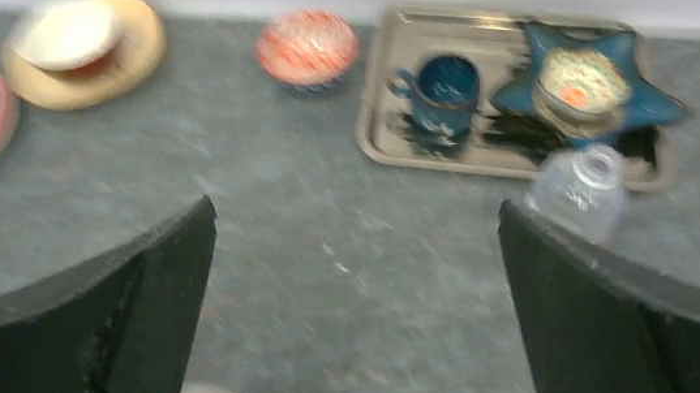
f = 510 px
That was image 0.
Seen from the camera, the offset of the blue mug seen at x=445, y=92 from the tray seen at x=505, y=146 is 6.6 cm left, 6.5 cm up and 2.0 cm forward.
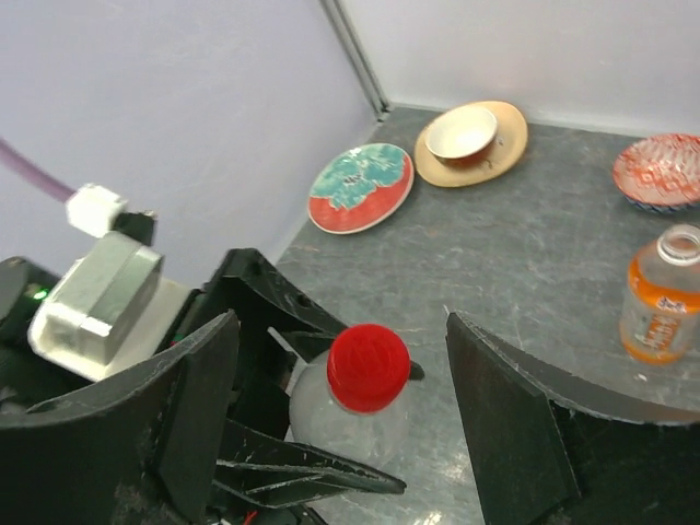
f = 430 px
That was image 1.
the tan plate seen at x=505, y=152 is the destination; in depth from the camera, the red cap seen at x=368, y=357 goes farther
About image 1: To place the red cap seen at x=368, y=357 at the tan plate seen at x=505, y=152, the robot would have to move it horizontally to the right in the image.
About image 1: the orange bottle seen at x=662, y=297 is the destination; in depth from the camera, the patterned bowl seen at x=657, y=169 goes closer
